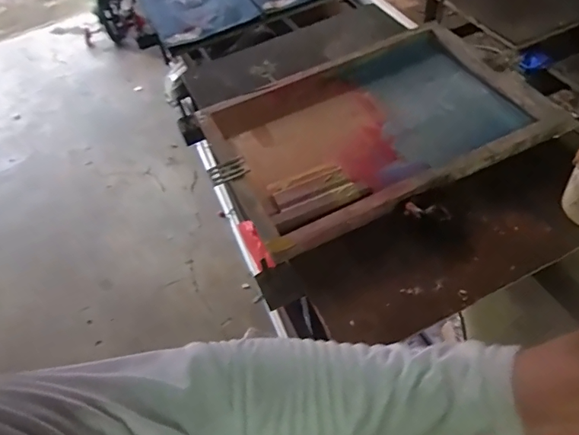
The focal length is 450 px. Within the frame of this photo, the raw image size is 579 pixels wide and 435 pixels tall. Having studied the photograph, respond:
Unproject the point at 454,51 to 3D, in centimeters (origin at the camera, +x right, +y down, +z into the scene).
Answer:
(41.7, -41.9, 114.7)

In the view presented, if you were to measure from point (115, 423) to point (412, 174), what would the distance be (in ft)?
2.37

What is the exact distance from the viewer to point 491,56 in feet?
3.43

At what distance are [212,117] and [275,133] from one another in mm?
147

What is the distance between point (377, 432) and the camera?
340 millimetres

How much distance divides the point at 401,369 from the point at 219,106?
2.807 ft

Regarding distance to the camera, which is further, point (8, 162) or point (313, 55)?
point (8, 162)

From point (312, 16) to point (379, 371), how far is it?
1.54m

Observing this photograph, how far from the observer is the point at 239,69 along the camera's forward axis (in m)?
1.26

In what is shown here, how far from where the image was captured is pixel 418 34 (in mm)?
1201

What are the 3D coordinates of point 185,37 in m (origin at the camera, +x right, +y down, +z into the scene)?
(-0.319, -0.549, 1.390)

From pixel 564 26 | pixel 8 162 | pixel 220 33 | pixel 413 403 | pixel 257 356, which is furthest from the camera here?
pixel 8 162

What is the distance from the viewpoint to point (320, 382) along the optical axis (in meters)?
0.34

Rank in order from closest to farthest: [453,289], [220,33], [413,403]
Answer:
[413,403], [453,289], [220,33]

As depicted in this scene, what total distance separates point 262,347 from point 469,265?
49.8 cm

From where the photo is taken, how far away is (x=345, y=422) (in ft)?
1.14

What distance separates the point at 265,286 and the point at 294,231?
11.2 centimetres

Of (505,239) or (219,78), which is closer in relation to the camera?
(505,239)

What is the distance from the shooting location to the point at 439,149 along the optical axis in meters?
0.92

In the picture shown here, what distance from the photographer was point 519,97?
101.2cm

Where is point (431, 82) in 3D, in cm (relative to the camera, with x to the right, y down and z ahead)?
(34.5, -32.6, 110.0)

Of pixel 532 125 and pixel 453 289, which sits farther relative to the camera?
pixel 532 125

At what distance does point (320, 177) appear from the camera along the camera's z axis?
0.91 m
